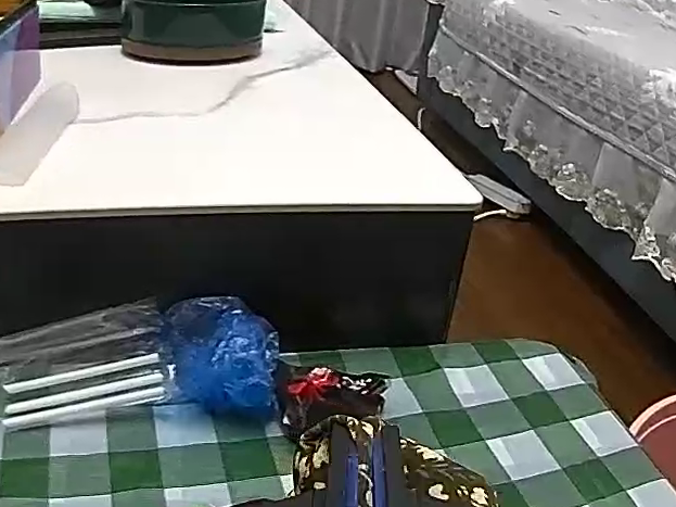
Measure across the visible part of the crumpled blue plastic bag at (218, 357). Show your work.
Physical size ≈ 6.3 cm
Edges: (216, 414), (221, 297)
Size in the image = √((221 − 216)² + (414 − 297)²) = 117 px
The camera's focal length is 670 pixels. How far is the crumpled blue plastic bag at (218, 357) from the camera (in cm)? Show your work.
Depth = focal length × physical size / size in the image = 670 × 6.3 / 117 = 36.1 cm
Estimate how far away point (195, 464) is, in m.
0.315
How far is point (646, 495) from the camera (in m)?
0.325
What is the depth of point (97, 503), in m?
0.283
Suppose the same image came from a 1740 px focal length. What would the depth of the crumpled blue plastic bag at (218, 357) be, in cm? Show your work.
Depth = focal length × physical size / size in the image = 1740 × 6.3 / 117 = 93.7 cm
